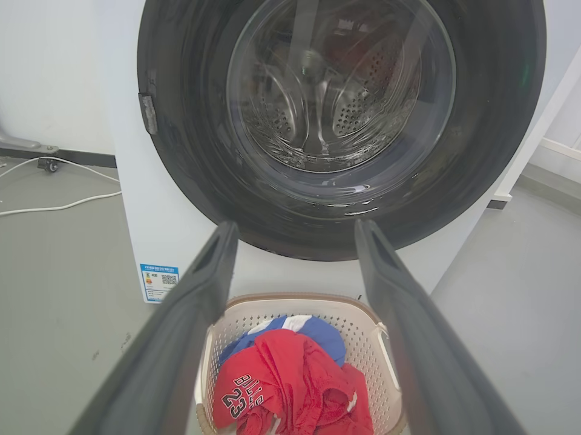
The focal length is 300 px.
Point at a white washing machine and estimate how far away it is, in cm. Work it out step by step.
Pixel: (313, 115)
Edges: (115, 151), (514, 151)
Size in the image = 514 - 115 = 399 px
Physical size ≈ 55.0 cm
Distance = focal length * physical size / size in the image = 300 * 55.0 / 399 = 41.4 cm
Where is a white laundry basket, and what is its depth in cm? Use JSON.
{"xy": [254, 309], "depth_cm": 53.2}
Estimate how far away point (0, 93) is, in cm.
87.9
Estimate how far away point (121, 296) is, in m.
0.651
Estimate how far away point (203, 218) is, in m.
0.489
